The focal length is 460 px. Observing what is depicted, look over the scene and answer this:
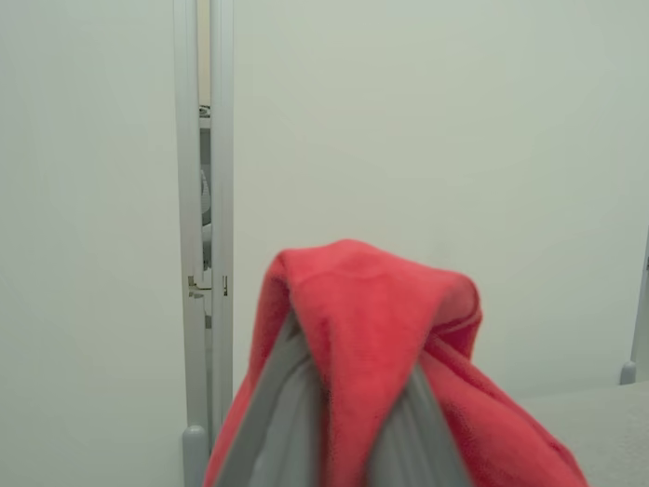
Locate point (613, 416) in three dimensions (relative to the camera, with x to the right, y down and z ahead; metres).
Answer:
(0.383, 0.230, 0.603)

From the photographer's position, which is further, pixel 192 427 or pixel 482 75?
pixel 482 75

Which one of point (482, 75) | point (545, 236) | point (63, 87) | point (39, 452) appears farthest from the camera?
point (545, 236)

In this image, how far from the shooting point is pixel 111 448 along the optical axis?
757 millimetres

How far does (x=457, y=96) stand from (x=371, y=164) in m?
0.216

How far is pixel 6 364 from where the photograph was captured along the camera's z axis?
2.256 feet

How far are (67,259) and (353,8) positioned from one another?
2.025ft

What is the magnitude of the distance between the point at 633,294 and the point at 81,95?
121.4 centimetres

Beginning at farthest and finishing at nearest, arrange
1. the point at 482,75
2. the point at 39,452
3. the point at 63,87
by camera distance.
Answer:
the point at 482,75 → the point at 39,452 → the point at 63,87

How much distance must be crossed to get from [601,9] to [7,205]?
1.161m

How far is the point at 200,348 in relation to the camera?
779mm

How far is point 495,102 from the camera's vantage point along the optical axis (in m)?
0.879

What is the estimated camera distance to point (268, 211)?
0.775m

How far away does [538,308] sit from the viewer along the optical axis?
0.992 meters

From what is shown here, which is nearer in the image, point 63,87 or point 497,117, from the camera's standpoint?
point 63,87

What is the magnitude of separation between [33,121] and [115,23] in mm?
187

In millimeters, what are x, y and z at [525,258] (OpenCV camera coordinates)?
(422, 31, 960)

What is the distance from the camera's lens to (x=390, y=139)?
82.3 cm

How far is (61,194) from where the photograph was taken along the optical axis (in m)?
0.676

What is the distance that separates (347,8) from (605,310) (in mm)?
878

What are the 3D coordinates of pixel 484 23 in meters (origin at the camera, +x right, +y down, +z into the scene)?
(0.302, -0.416, 0.846)

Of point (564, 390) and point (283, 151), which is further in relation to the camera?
point (564, 390)

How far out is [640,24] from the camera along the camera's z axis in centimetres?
96.2
